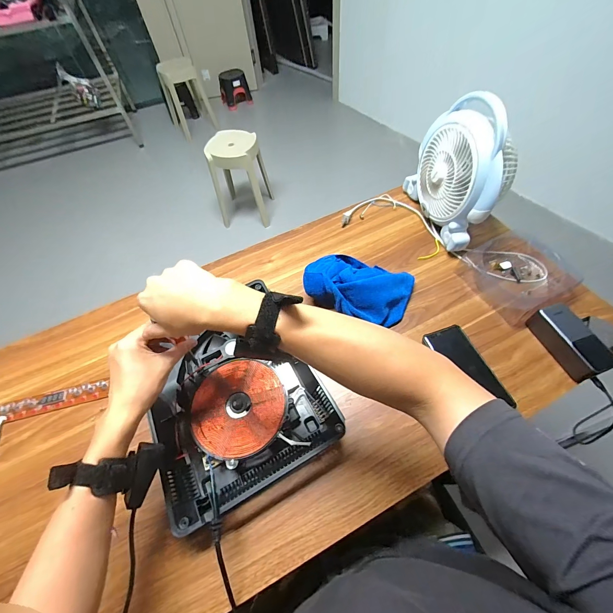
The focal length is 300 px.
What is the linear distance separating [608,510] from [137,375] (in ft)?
1.457

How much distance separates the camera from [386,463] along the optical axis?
46.0 centimetres

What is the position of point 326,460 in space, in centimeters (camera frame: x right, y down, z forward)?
(3.1, 24.2, 47.0)

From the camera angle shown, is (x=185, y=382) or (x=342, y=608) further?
(x=185, y=382)

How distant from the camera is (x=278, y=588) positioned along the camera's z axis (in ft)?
1.703

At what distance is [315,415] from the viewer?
1.609 feet

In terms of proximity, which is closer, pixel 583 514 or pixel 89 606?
pixel 583 514

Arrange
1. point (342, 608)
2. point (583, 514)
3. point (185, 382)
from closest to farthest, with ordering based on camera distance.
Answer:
point (583, 514) < point (342, 608) < point (185, 382)

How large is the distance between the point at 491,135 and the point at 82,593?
846 mm

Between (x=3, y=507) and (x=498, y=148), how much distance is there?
3.389 feet

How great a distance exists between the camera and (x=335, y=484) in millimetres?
454

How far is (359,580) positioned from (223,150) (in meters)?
1.705

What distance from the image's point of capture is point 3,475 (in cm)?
49.6

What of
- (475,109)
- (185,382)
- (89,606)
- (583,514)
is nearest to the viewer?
(583,514)

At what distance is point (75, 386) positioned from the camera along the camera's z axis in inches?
22.35

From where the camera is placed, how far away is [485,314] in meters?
0.593

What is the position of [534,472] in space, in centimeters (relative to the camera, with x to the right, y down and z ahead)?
(16.8, 12.2, 22.0)

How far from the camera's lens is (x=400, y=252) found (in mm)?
695

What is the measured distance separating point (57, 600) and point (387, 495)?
382 millimetres

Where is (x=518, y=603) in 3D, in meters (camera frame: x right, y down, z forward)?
(0.153, 0.214, 0.215)

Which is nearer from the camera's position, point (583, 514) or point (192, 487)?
point (583, 514)

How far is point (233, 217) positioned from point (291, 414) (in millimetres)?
1667

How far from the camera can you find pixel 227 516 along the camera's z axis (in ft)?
1.421
